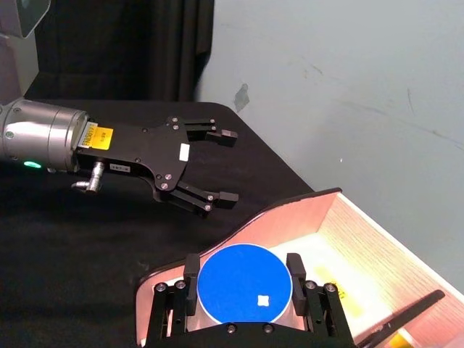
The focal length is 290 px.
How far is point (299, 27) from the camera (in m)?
0.511
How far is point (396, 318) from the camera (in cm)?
17.3
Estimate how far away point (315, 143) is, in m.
0.508
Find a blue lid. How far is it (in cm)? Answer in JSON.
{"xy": [243, 280], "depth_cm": 14.6}
